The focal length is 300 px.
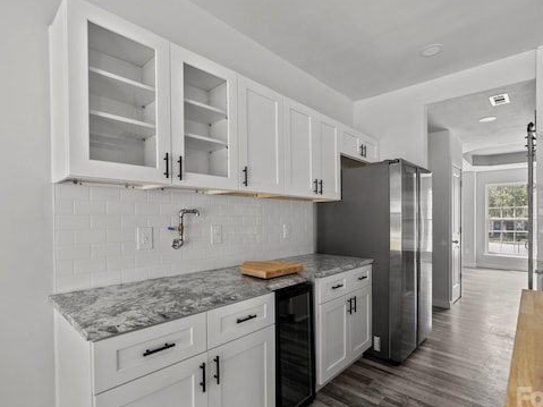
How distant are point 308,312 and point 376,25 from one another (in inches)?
88.5

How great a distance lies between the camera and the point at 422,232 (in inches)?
119

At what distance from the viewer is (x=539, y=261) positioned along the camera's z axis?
2697mm

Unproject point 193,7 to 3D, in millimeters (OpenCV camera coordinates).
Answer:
(-559, -1398, 2202)

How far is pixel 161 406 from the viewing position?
4.07 ft

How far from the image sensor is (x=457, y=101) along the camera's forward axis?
3.35 meters

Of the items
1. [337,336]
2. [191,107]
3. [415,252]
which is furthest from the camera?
[415,252]

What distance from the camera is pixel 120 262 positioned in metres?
1.72

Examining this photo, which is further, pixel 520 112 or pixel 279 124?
pixel 520 112

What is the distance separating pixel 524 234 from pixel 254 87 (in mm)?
7647

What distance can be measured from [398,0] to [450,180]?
3.23 metres

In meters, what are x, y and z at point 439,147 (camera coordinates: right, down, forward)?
(2.57, -0.84, 4.67)

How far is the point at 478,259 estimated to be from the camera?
293 inches

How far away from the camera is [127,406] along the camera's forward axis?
1.15 meters

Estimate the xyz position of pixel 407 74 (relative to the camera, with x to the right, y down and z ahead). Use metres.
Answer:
(1.43, -1.36, 3.23)

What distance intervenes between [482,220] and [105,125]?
8.51 meters

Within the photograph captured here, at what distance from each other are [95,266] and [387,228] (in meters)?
2.23

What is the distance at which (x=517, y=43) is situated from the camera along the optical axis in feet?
8.77

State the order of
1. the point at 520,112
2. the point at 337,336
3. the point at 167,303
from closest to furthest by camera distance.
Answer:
the point at 167,303, the point at 337,336, the point at 520,112

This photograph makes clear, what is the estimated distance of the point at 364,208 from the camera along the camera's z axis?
2.82 m

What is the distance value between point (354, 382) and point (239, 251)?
1.38 m

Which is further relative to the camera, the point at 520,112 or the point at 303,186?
the point at 520,112

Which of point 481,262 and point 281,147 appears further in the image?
point 481,262
